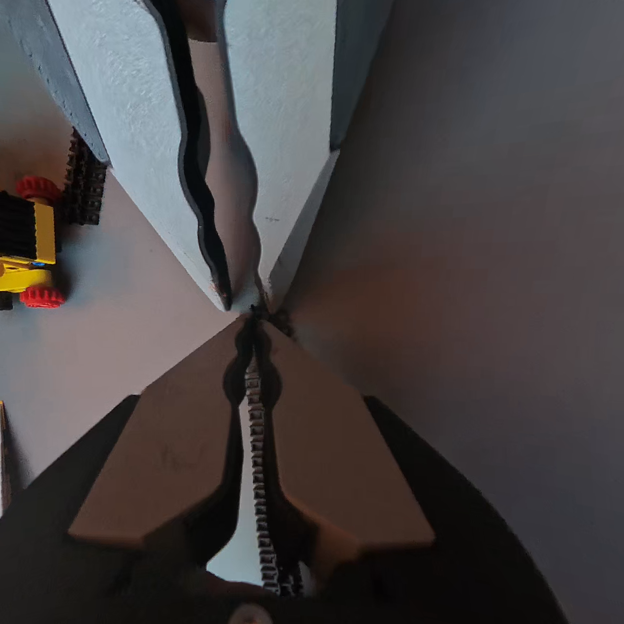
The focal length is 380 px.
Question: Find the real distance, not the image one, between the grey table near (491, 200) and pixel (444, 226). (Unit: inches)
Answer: 0.7 inches

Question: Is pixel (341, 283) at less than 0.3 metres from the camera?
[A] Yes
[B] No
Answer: [A] Yes

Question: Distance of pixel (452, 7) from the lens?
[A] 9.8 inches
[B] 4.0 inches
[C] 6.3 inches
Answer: [C] 6.3 inches

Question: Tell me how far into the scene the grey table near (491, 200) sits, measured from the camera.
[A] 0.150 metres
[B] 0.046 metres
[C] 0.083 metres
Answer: [A] 0.150 metres

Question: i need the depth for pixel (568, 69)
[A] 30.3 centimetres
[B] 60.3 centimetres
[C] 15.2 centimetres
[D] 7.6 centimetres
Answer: [C] 15.2 centimetres

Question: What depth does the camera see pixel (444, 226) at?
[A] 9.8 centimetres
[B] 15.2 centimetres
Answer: [B] 15.2 centimetres

